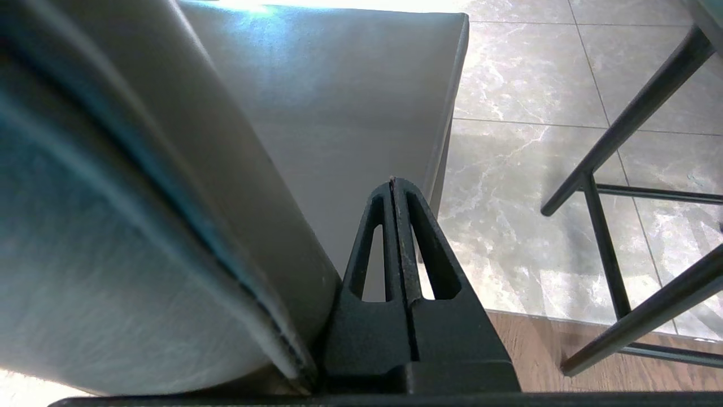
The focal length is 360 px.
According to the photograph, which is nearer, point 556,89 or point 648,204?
point 648,204

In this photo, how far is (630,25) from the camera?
55.32 inches

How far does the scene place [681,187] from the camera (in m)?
0.939

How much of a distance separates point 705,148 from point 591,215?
24.84 inches

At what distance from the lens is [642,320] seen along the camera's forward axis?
52.4 centimetres

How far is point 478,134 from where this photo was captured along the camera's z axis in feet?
3.620

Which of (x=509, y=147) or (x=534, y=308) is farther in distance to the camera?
(x=509, y=147)

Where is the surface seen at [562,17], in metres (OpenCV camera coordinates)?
(0.819, -0.766, 1.476)

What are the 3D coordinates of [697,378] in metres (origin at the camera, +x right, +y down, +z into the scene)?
(0.638, 0.333, 0.684)

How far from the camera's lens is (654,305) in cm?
50.3

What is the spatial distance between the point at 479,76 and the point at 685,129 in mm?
628

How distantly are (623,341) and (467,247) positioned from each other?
36.9cm

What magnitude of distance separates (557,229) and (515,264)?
15.5 centimetres

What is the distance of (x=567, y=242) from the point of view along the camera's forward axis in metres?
0.869

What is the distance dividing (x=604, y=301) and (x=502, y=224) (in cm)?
27.1

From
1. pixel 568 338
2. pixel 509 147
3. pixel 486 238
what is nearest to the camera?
pixel 568 338

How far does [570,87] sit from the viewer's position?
1.209 meters

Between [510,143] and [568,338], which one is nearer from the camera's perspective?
[568,338]

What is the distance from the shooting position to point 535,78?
4.100 feet

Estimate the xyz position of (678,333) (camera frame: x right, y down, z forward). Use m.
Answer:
(0.645, 0.267, 0.733)

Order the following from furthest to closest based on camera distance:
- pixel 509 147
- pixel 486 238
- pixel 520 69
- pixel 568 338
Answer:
1. pixel 520 69
2. pixel 509 147
3. pixel 486 238
4. pixel 568 338

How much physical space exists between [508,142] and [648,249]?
0.442 m

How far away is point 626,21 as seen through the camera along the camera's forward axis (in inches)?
56.04
